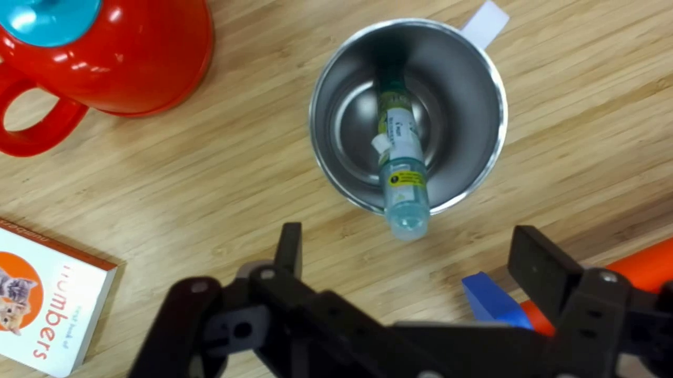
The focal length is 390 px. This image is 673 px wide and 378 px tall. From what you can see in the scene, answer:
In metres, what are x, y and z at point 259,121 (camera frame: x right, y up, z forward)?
(-0.053, 0.048, 0.267)

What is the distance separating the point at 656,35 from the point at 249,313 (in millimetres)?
303

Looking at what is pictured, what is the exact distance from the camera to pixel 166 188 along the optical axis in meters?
0.275

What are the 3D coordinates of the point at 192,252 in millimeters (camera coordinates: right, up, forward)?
(-104, -45, 280)

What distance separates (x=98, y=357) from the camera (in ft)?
0.956

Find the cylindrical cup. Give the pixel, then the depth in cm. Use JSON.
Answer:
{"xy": [468, 115], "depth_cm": 20.5}

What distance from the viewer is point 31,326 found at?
276 mm

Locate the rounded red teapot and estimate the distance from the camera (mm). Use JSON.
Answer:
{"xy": [153, 63], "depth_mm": 209}

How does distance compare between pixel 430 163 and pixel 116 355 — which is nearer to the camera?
pixel 430 163

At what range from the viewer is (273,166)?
27.0 centimetres

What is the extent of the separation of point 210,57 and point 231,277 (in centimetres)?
15.4

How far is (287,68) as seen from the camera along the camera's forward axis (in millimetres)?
263

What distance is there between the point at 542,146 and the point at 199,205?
0.241 meters

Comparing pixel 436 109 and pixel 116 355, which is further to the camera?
pixel 116 355

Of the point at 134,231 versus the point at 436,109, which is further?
the point at 134,231

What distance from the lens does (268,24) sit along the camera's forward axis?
260mm

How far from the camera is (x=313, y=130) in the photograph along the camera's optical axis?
0.582 feet

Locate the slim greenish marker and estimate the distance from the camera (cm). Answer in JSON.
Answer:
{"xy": [405, 168], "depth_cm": 16.4}

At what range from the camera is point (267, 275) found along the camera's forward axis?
114mm

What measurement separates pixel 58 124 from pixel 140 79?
0.233ft
